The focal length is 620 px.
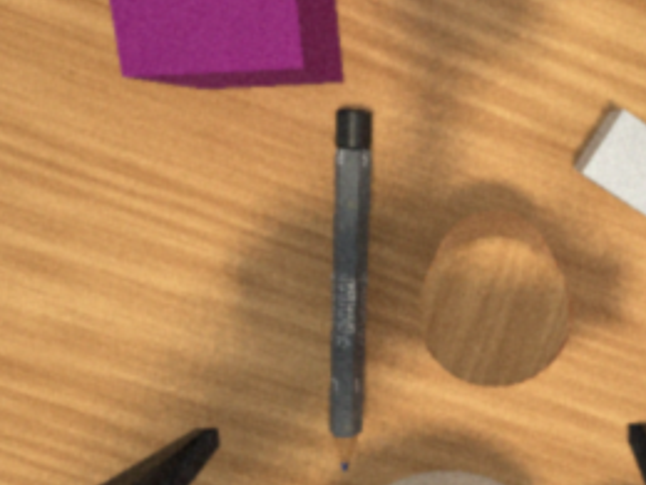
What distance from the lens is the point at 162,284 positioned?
0.715 feet

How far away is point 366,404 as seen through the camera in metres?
0.208

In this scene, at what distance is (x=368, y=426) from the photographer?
209mm

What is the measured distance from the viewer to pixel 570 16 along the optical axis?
0.171 meters

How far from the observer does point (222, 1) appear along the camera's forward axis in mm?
154

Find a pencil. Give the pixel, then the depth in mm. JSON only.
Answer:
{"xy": [349, 277], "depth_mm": 191}

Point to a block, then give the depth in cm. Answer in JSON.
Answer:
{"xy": [632, 162], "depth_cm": 15.5}

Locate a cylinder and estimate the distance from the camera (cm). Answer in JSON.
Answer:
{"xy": [495, 302], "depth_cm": 13.8}

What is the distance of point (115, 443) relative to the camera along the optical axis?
232mm

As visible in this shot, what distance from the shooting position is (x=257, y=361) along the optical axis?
215 millimetres
